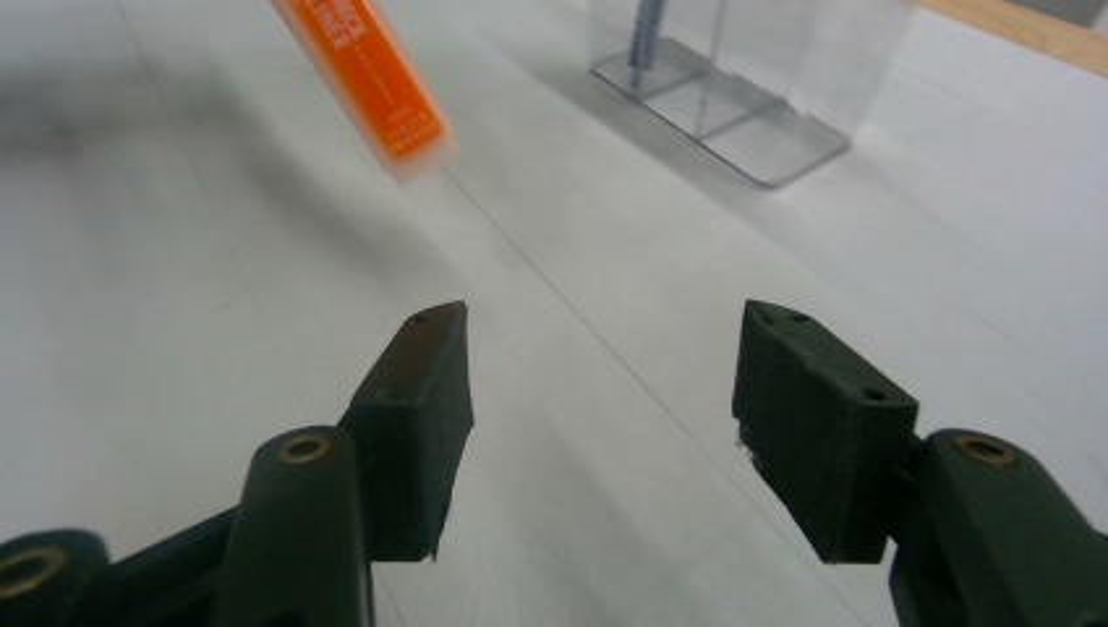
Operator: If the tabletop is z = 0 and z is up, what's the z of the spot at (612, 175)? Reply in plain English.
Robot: The spot at (612, 175) is 0.0 cm above the tabletop.
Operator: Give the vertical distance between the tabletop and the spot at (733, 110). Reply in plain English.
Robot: The spot at (733, 110) is 2.5 cm above the tabletop.
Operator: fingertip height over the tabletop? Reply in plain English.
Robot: To bring its tips level with the tabletop, the hand must descend 6.3 cm.
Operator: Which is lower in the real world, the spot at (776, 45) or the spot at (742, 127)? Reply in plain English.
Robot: The one that's lower is the spot at (742, 127).
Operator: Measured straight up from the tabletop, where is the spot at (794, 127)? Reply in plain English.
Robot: Relative to the tabletop, the height of the spot at (794, 127) is 3.0 cm.
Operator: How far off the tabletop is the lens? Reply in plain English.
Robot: The camera is 15.6 cm above the tabletop.
